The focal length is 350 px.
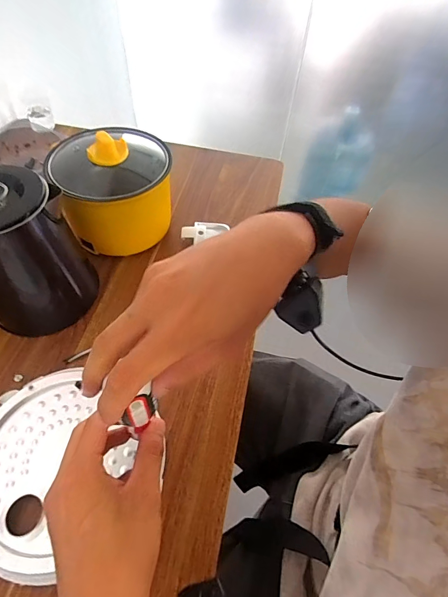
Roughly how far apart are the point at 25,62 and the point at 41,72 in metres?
0.063

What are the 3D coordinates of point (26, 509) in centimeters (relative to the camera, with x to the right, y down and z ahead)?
(-19.0, 20.2, 34.5)

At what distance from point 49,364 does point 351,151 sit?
1347 mm

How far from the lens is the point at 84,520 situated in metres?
0.212

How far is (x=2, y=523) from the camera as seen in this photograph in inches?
13.21

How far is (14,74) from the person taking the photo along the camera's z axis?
1048 millimetres

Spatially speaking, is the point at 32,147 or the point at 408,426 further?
the point at 32,147

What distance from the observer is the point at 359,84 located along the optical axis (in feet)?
3.769

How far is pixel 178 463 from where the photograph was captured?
390 millimetres

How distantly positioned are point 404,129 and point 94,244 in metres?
1.250

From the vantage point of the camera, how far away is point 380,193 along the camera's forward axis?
4.895 ft

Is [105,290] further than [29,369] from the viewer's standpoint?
Yes

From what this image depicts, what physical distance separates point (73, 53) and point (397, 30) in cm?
100.2

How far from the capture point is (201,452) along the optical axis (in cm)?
39.8

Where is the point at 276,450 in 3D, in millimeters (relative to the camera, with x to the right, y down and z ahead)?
(80, 231, 551)

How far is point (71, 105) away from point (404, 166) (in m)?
1.297

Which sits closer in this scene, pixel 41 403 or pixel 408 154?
pixel 41 403

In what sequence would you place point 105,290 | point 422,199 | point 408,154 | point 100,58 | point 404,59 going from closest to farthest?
point 105,290
point 404,59
point 100,58
point 408,154
point 422,199

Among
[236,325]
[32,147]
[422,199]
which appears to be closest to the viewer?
[236,325]

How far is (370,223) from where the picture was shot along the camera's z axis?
5.239ft

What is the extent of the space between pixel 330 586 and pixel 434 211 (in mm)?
1540

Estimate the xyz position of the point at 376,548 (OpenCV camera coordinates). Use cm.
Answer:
(13.0, 21.3, 31.3)

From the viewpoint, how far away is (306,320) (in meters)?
0.255
